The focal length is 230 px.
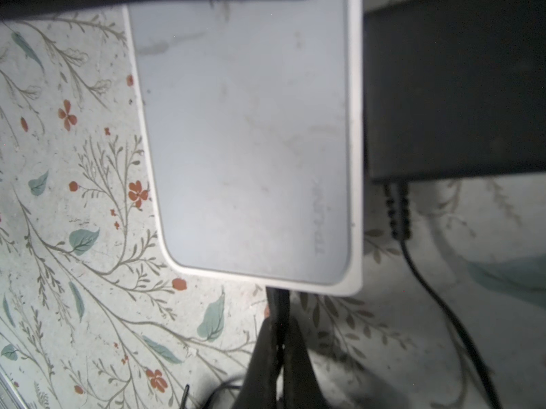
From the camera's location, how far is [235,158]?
0.211ft

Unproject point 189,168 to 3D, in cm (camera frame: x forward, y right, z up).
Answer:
(6.9, -2.4, 1.0)

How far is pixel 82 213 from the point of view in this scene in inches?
5.35

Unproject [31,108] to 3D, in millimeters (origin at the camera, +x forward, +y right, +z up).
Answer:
(136, -138, 52)

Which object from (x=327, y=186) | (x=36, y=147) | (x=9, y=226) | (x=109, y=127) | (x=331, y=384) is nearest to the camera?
(x=327, y=186)

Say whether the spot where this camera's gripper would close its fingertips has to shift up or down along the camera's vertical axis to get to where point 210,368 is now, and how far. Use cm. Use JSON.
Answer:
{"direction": "down", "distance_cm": 3.0}

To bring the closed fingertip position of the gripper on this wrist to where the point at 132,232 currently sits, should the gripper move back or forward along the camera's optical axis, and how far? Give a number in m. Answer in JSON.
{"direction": "forward", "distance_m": 0.027}

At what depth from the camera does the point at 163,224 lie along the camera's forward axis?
0.246 ft

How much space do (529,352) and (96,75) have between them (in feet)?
0.633

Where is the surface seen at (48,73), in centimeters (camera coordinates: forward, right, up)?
(12.4, -11.8, 6.5)

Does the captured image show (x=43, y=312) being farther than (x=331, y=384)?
Yes

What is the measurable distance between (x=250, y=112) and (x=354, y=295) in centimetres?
6.8

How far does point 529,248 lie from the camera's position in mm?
61

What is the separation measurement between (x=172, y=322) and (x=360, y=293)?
9.8 centimetres

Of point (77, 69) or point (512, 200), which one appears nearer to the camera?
point (512, 200)

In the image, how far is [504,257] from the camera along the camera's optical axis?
6.4 cm

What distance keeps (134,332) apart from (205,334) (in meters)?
0.053

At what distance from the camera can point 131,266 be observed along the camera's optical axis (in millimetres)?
128

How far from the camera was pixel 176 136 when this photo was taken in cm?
6.8

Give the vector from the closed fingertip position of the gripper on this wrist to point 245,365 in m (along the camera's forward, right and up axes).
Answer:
(0.015, -0.015, -0.023)

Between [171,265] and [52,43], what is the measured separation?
5.07 inches

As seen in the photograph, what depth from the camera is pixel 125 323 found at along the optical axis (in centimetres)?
14.1

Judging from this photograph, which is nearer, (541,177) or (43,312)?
(541,177)

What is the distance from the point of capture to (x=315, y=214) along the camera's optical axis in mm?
59

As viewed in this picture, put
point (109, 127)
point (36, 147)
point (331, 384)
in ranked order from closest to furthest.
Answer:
point (331, 384) < point (109, 127) < point (36, 147)

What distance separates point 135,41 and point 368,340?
0.393 feet

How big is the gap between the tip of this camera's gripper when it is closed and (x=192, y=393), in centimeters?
7.5
